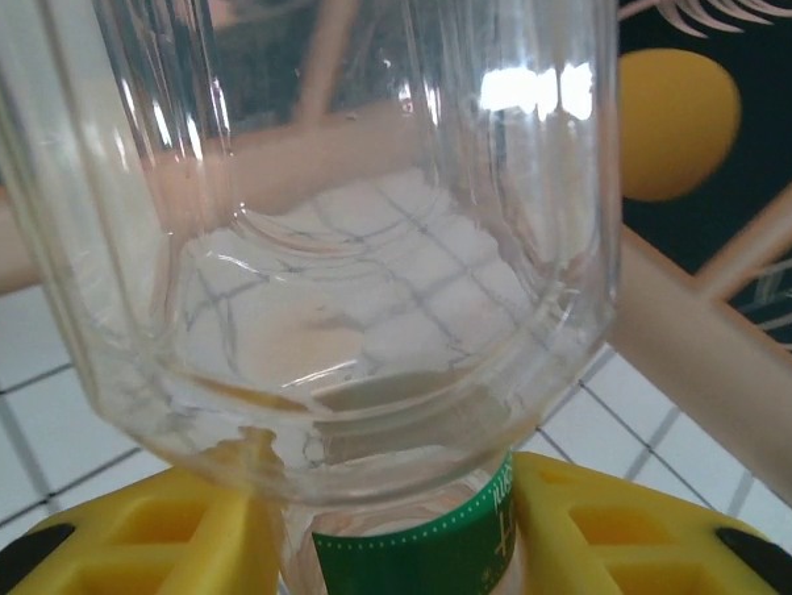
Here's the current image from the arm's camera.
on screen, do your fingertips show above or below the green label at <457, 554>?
Above.
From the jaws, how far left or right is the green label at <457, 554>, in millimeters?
9 millimeters right.
